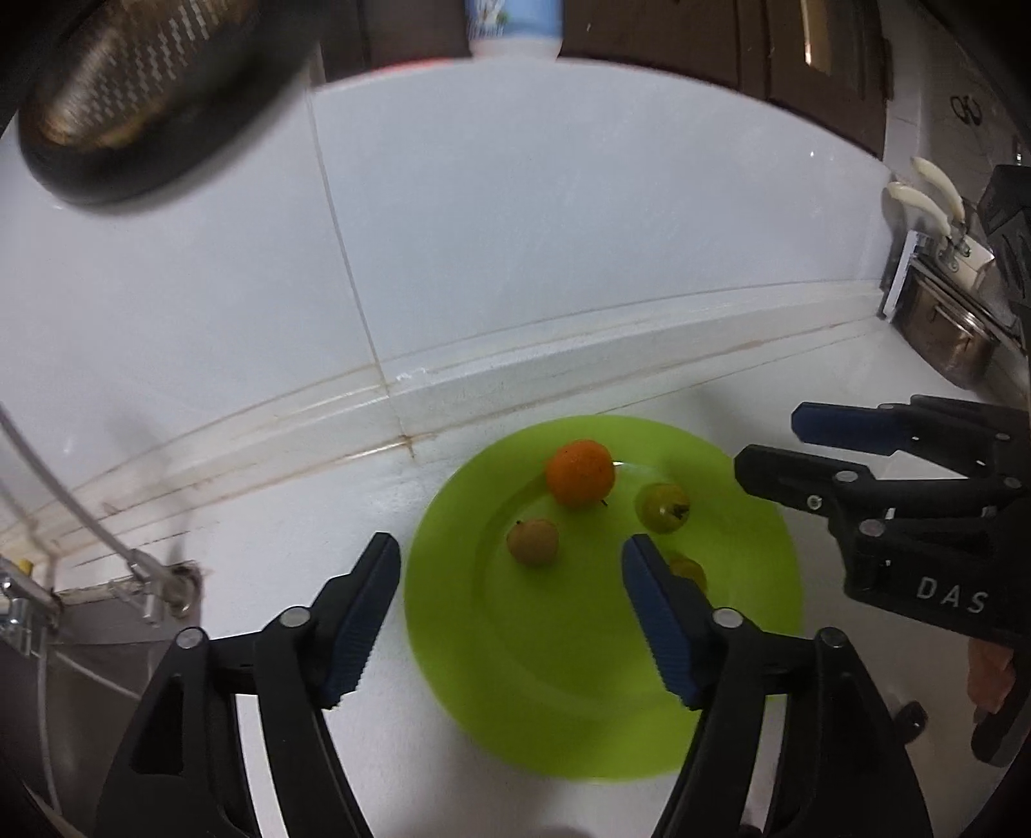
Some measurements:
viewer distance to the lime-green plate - 6 inches.
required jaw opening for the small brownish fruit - 1 inch.
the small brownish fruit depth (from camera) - 8 inches.
